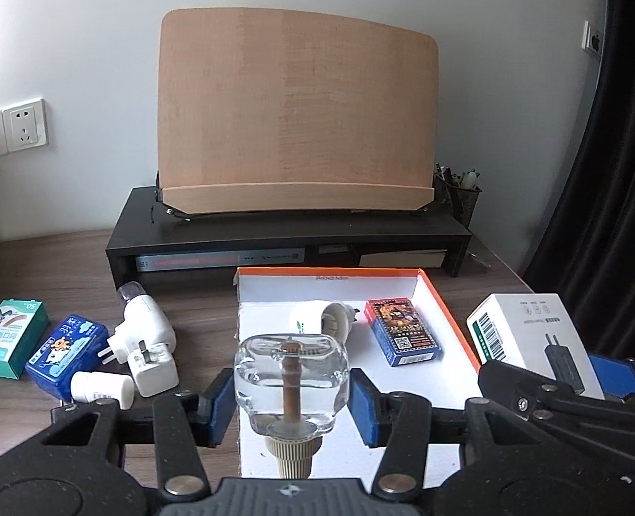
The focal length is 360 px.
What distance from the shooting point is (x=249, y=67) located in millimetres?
406

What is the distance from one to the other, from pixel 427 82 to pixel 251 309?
40.6 cm

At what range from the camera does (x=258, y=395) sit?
124 millimetres

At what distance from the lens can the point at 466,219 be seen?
65.5 centimetres

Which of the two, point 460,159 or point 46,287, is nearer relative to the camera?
point 46,287

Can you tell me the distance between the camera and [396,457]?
6.7cm

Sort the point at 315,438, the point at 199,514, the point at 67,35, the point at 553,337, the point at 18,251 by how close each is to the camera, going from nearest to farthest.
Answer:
the point at 199,514 → the point at 315,438 → the point at 553,337 → the point at 67,35 → the point at 18,251

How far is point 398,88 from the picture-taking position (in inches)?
18.34

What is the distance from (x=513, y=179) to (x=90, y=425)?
882mm

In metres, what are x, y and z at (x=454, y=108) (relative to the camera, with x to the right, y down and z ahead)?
(0.265, -0.291, 0.618)

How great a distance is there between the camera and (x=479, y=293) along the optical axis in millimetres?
508

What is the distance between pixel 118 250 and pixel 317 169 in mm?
273

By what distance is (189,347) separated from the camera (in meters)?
0.357

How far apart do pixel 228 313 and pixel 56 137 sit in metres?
0.421

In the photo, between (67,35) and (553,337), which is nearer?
(553,337)

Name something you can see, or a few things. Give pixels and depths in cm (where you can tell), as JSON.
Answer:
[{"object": "orange-edged tray", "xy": [439, 303], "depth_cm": 39.3}, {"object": "brown desk", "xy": [67, 265], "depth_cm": 45.2}, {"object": "card pack", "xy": [403, 332], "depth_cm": 38.3}, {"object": "green box", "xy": [7, 338], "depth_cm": 27.7}, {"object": "small white bottle", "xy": [103, 389], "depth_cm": 26.1}, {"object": "white plug", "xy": [323, 325]}]

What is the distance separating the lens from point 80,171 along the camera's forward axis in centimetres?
49.7

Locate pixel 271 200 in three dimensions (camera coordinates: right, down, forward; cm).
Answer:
(-5.8, -7.4, 45.5)
